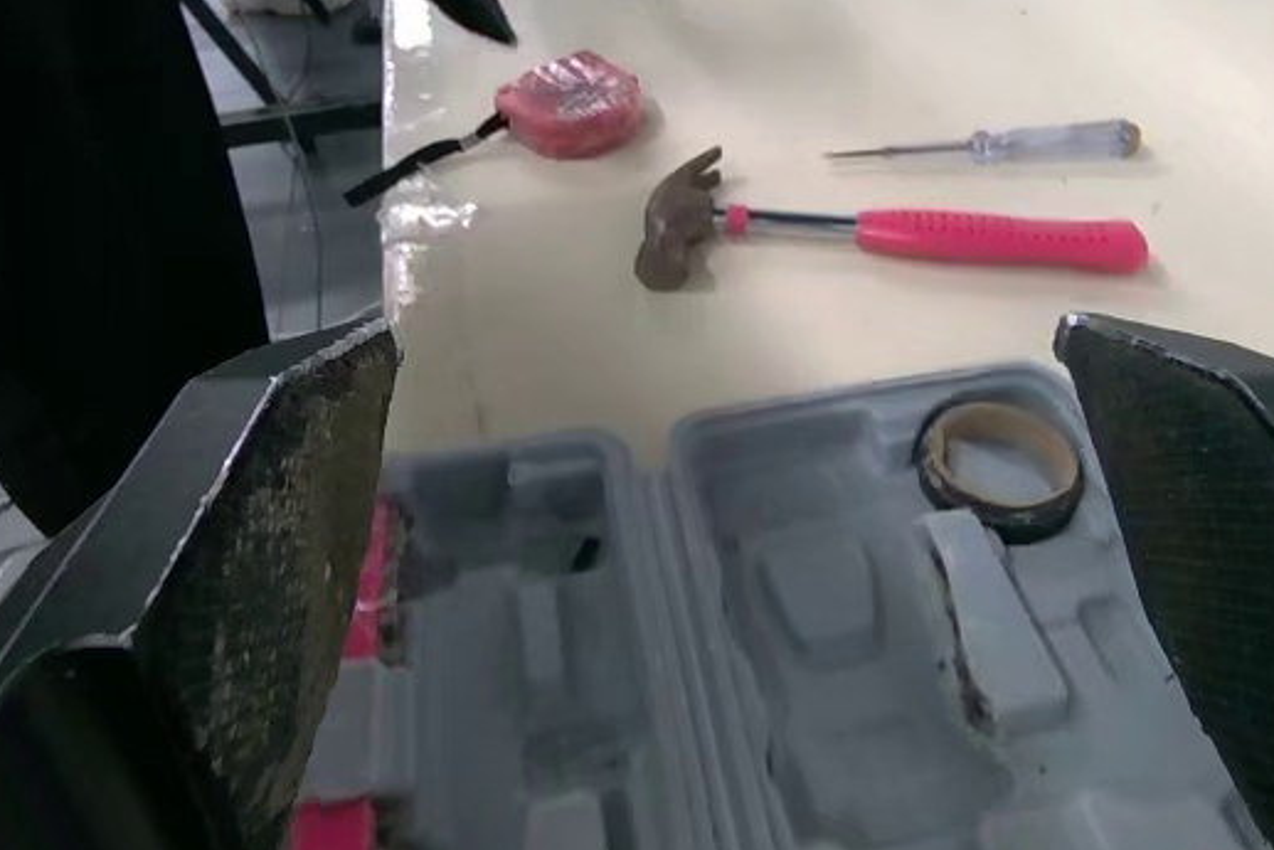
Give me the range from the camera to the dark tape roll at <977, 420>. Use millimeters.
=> 275
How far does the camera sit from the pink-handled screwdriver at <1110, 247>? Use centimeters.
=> 33.4
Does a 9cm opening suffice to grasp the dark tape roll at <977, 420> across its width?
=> Yes
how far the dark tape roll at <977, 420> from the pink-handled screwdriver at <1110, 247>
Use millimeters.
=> 103
